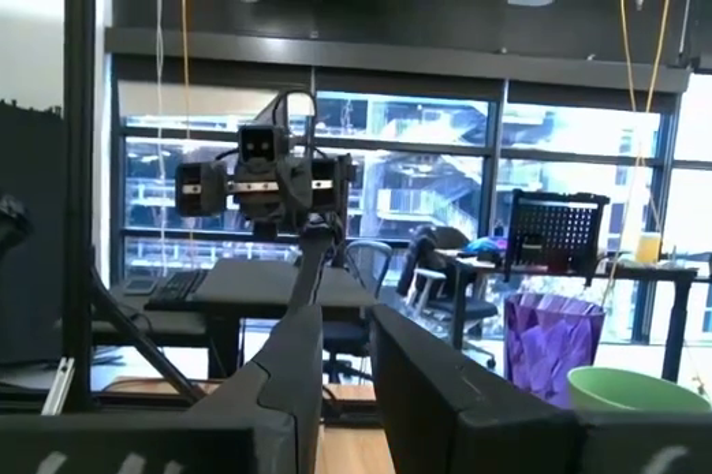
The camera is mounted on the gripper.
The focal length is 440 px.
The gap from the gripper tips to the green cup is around 13.7 inches.
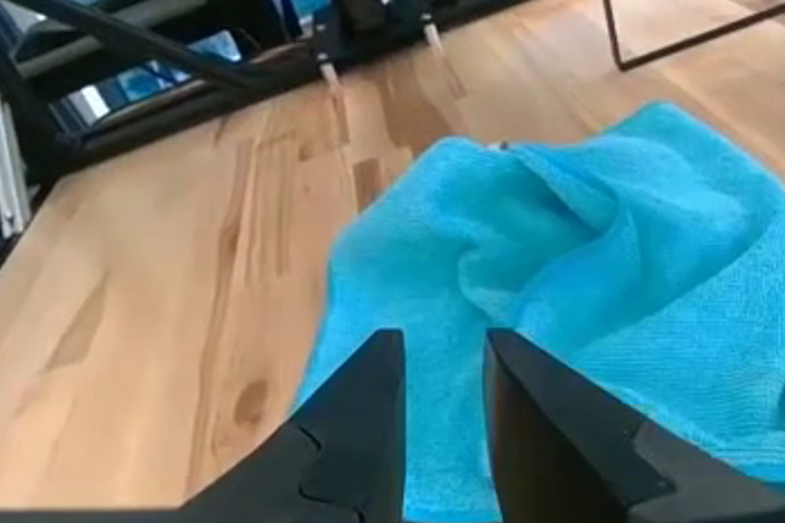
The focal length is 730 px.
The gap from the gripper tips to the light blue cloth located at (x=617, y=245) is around 8.3 inches.
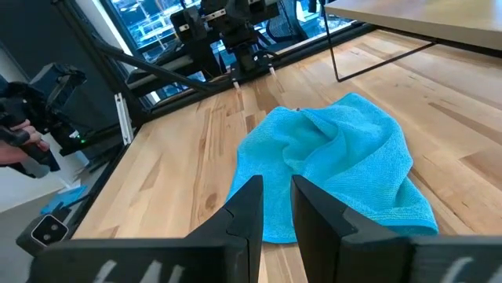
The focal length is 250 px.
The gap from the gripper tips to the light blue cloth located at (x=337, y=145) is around 8.2 inches.
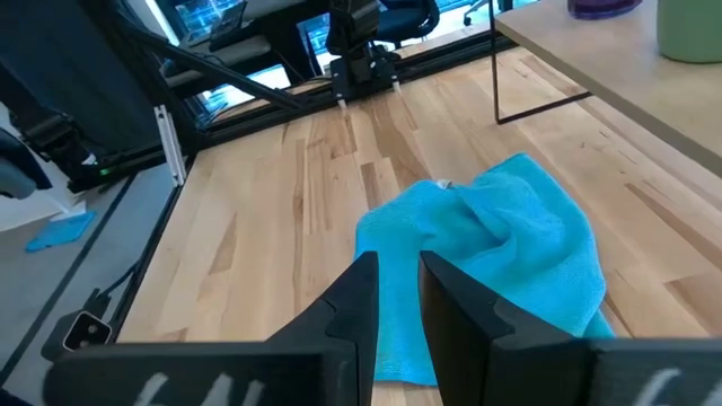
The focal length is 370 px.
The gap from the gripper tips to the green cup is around 10.6 inches.
